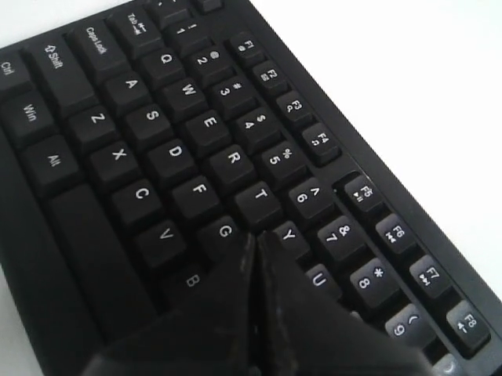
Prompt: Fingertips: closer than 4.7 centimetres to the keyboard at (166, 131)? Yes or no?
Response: No

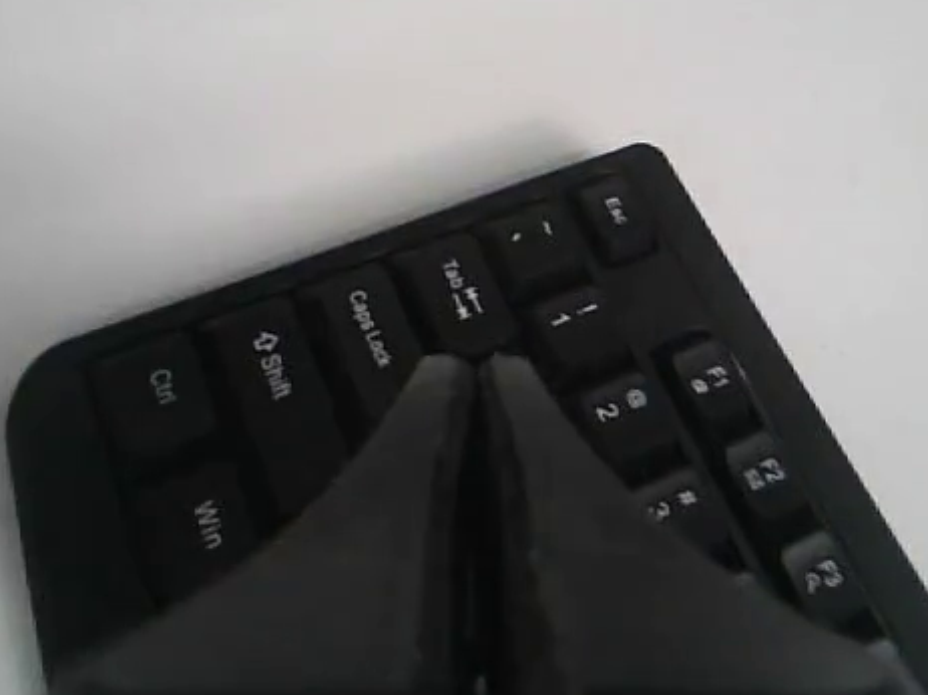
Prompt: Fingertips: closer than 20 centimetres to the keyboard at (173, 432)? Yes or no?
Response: Yes

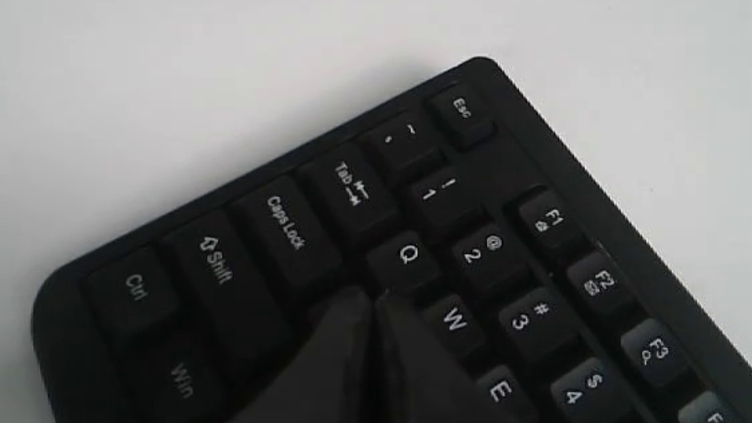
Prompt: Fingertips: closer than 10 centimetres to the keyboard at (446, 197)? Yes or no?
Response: Yes

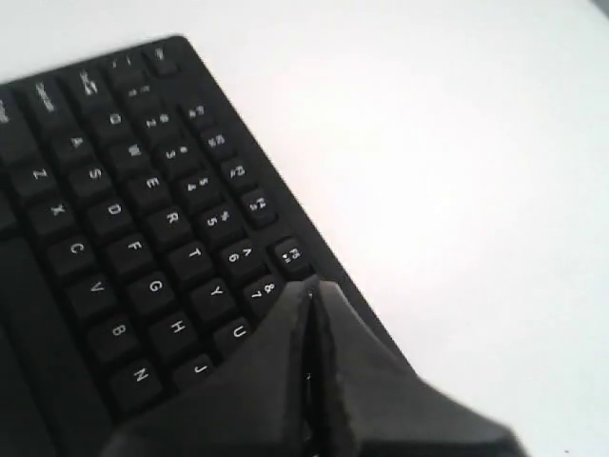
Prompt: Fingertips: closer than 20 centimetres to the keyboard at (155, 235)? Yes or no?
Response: Yes

